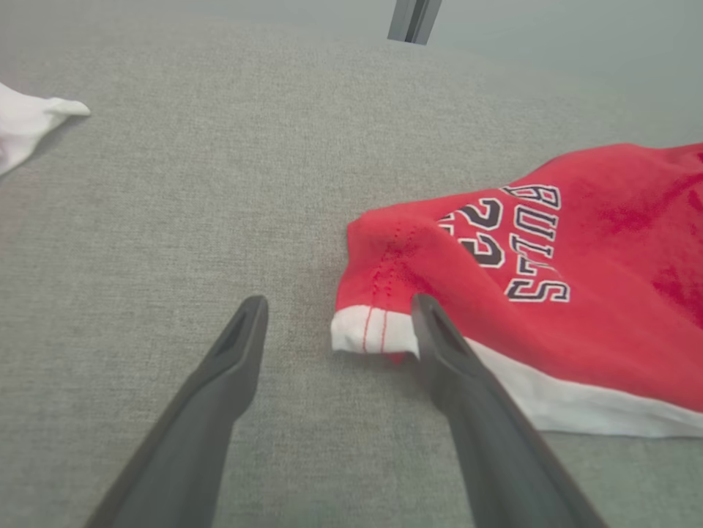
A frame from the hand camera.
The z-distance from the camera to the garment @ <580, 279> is 157mm.
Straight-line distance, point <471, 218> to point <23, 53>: 295mm.
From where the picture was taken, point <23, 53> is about 220mm away.
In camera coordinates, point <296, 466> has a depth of 118mm.
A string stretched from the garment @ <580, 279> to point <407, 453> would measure 106mm.
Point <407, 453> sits 127mm from the camera.
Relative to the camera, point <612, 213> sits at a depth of 169mm.
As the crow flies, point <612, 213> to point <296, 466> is 177mm.
